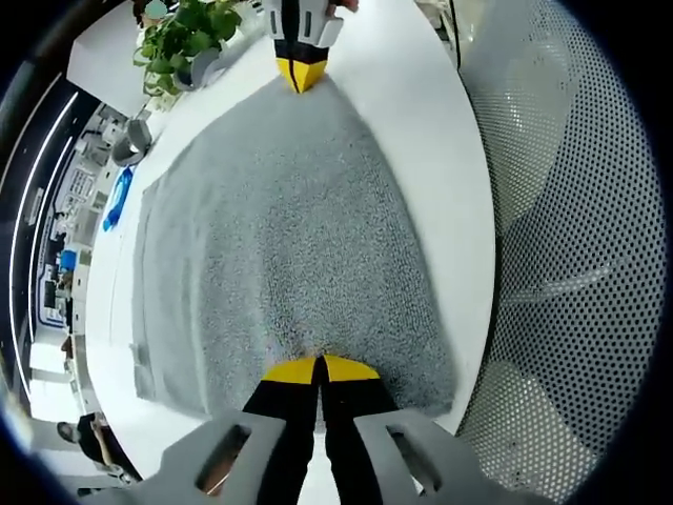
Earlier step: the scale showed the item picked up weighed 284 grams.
How far into the scene is the surface at column 298, row 216, counting from the camera in cm?

14.9

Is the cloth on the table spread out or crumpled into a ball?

Spread out

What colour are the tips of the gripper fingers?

The gripper's fingertips are yellow and black.

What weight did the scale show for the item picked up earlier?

284 grams

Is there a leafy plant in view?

Yes, there is

